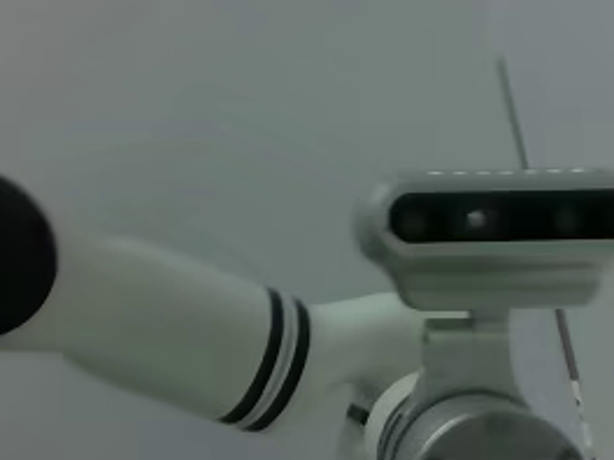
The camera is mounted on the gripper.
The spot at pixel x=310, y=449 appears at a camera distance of eighty centimetres.
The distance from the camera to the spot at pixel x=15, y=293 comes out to forty-nine centimetres.
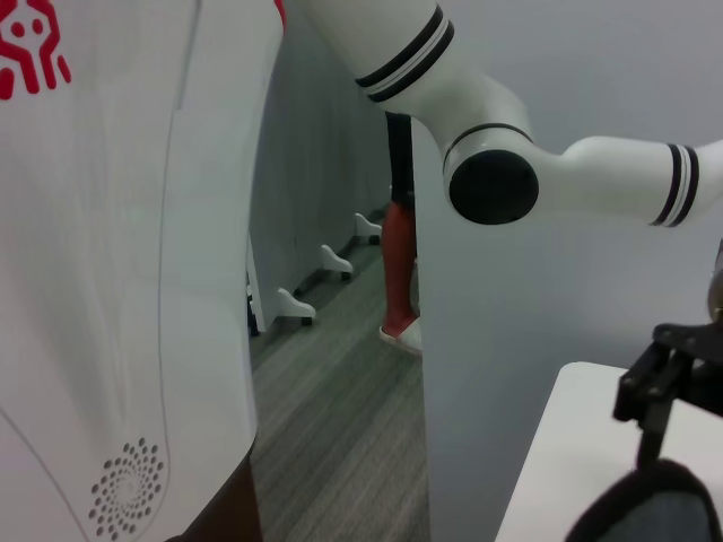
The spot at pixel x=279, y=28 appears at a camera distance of thirty-five centimetres.
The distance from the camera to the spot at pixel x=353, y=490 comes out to one hundred fifty-five centimetres.
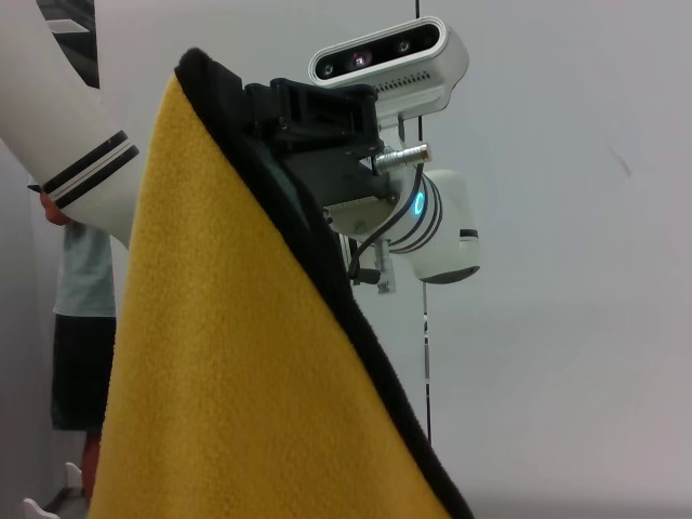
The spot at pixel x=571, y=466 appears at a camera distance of seventy-eight centimetres.
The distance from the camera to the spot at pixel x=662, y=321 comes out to seventy-five centimetres.
